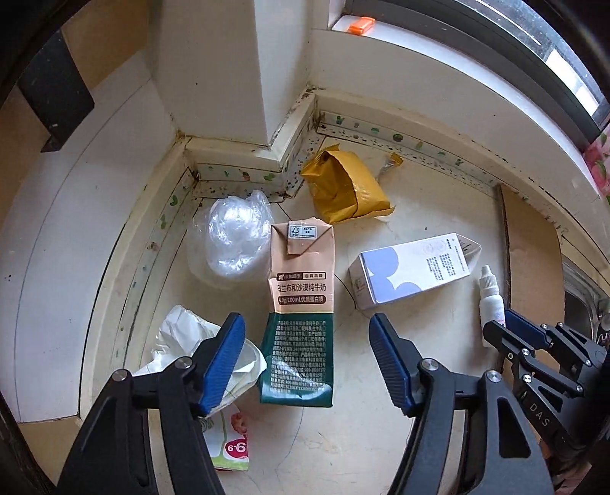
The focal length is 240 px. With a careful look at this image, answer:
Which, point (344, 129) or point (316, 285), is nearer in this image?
point (316, 285)

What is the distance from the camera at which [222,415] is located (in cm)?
13.5

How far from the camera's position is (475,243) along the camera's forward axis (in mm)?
155

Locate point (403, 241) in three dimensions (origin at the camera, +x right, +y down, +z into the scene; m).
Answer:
(0.086, -0.014, 0.188)

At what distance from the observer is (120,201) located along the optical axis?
13.2 centimetres

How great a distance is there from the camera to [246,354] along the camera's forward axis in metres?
0.11

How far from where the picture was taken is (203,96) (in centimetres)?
12.7

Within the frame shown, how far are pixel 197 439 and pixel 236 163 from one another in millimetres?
186

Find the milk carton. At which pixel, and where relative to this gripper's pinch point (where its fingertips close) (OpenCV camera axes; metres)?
[301,316], offset (-0.001, -0.003, -0.006)

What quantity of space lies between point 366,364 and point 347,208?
0.372ft

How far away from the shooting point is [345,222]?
19.1 centimetres

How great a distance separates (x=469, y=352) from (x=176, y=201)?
29.3cm

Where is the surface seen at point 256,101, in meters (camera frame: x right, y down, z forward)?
(-0.031, -0.104, 0.128)

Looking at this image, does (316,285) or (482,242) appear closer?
(316,285)

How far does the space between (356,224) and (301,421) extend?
0.529 ft

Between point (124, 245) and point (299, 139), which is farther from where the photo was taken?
point (299, 139)

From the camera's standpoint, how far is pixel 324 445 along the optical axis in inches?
5.29

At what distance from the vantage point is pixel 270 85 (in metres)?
0.13
